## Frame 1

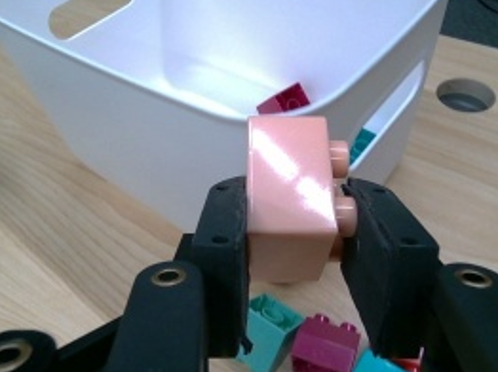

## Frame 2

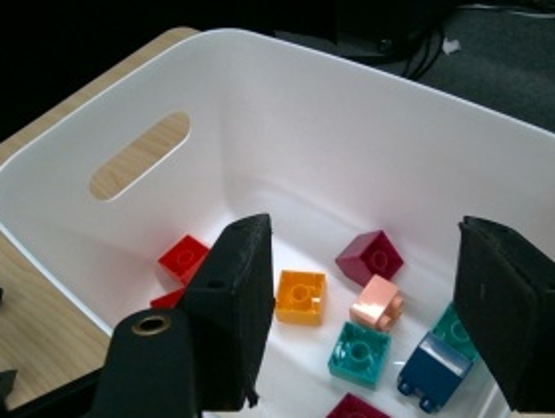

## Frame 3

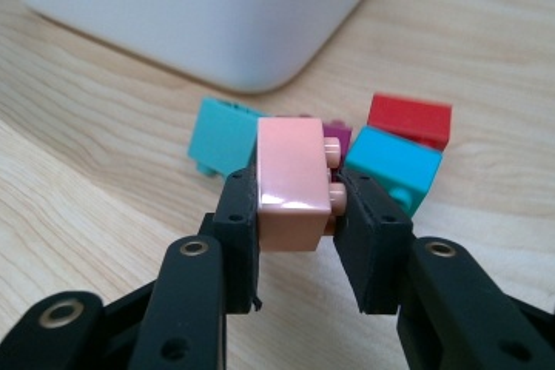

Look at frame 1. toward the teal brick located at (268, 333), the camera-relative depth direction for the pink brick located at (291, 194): farther
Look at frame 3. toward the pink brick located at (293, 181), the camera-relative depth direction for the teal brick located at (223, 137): closer
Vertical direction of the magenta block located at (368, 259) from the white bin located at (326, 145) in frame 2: down
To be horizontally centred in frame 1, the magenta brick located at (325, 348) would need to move left.
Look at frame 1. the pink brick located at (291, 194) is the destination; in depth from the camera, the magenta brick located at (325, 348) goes closer
